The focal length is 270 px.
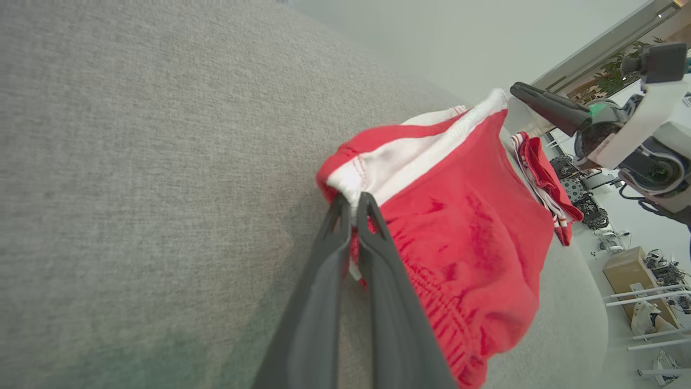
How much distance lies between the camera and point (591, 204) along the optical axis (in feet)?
7.918

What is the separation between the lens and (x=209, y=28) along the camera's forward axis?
16.1 centimetres

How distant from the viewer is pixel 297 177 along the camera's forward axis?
0.472 ft

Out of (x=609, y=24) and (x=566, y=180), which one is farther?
(x=566, y=180)

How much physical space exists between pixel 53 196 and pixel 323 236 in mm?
89

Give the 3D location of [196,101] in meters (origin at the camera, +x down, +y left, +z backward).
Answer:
(-0.042, 0.074, -0.129)

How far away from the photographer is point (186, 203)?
0.105m

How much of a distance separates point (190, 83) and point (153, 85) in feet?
0.056

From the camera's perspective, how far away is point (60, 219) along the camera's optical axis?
0.080 meters

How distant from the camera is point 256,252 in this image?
11.2cm

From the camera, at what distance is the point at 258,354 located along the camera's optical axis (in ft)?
0.315

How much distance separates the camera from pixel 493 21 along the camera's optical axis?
2.220ft

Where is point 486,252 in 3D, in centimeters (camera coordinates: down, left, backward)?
(5.0, -10.5, -19.5)

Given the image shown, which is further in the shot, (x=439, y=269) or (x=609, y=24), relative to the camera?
(x=609, y=24)

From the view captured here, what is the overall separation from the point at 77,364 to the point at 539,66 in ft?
3.860

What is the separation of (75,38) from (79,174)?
69mm

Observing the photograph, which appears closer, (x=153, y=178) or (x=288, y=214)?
(x=153, y=178)

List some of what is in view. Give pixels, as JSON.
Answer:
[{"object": "garment", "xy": [465, 215]}]
